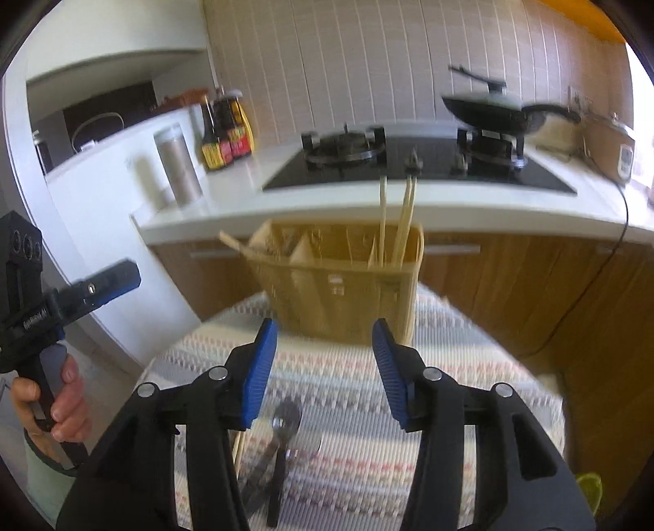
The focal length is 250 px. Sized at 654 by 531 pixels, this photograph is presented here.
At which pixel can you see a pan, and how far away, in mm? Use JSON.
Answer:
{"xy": [490, 112], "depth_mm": 398}

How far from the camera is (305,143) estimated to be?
2.109 ft

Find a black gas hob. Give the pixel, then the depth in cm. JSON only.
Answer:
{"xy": [417, 163], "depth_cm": 45.0}

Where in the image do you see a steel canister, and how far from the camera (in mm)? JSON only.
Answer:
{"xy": [177, 165], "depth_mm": 470}

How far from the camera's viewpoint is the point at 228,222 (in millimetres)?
451

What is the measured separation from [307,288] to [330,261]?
66mm

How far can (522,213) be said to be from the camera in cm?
32.4

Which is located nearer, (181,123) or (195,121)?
(181,123)

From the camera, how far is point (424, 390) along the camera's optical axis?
69 millimetres

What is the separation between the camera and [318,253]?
31.7 centimetres

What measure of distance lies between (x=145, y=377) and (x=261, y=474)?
0.887 ft

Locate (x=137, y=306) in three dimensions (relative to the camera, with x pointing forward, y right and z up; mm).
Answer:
(508, -486, -104)

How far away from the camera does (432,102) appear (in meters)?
0.698

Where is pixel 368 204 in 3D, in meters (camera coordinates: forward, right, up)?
(0.381, 0.066, 0.095)

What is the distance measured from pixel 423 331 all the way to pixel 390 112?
787mm

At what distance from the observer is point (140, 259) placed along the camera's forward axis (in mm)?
524

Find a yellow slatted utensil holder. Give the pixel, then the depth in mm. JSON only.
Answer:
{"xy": [343, 281], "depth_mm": 241}

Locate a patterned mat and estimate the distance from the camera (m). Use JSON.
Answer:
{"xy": [348, 392], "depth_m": 0.271}

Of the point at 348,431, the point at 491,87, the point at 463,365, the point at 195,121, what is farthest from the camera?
the point at 195,121

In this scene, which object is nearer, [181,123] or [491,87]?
[491,87]

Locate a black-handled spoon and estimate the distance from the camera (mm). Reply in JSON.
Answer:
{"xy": [284, 433], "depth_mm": 235}

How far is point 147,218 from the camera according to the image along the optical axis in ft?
1.751

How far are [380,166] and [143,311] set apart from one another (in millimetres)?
687
